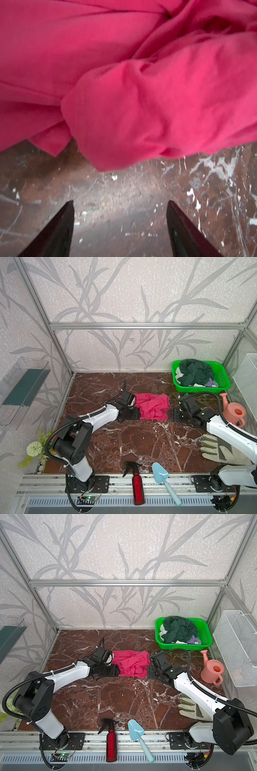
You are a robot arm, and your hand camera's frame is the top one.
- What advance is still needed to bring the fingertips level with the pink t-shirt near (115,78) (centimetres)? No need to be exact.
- ~3 cm
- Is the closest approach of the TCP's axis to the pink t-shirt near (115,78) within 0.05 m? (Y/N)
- N
